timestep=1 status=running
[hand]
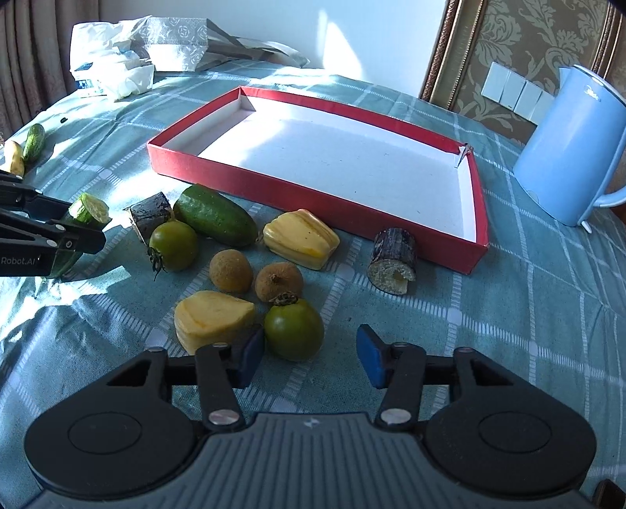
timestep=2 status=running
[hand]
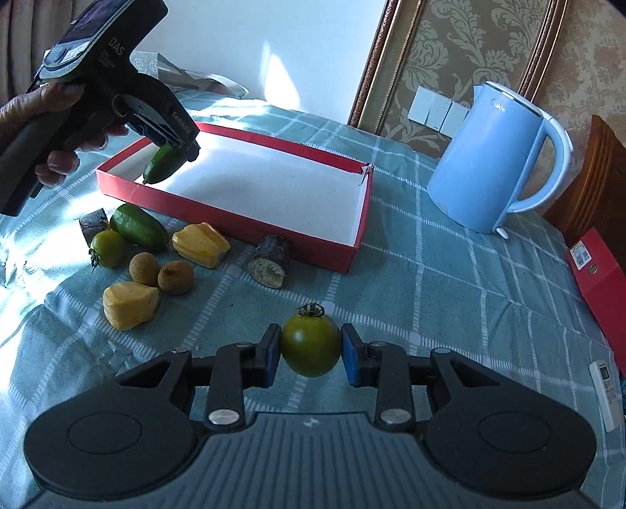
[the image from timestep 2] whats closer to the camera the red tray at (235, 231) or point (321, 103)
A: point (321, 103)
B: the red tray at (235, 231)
B: the red tray at (235, 231)
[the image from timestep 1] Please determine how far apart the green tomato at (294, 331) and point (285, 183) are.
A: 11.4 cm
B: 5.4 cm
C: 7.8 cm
A: 11.4 cm
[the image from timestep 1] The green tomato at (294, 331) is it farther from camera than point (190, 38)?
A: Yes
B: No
B: No
